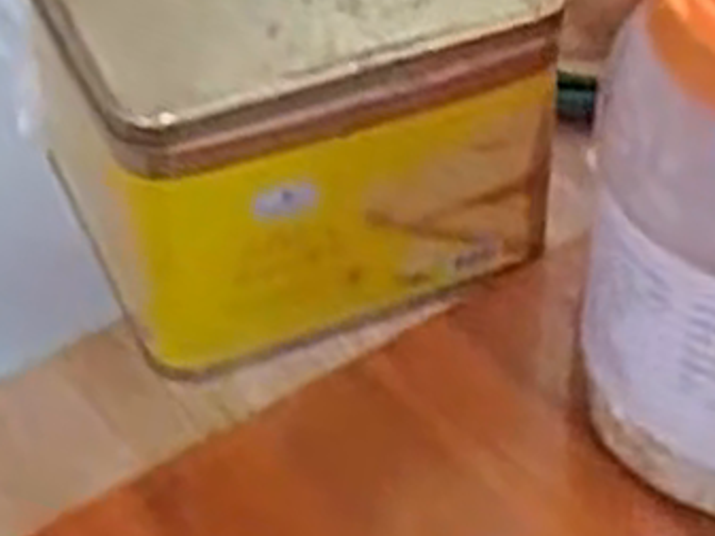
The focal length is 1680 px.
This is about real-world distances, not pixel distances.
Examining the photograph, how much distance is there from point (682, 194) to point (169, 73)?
0.182 meters

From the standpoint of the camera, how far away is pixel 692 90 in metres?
0.525

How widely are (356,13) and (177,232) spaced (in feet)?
0.357

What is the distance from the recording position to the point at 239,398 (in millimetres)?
658

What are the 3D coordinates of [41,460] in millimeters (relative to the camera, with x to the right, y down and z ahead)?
(-118, 72, 636)

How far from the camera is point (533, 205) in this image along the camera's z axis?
678mm

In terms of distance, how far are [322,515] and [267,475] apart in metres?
0.028

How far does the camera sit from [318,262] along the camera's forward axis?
2.113 feet

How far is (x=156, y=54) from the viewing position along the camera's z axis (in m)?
0.599

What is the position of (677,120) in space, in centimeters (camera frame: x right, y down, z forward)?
(10.4, -4.8, 54.3)

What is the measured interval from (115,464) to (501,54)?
20.9cm

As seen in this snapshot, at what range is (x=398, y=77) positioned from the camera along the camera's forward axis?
0.600m

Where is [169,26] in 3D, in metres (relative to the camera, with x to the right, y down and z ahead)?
(-0.069, -0.088, 0.613)

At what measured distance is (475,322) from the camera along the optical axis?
2.218 ft

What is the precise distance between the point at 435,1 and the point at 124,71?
0.380ft

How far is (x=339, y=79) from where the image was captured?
58.8 cm

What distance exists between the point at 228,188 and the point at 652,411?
0.572 ft

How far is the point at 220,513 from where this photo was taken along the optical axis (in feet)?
2.013
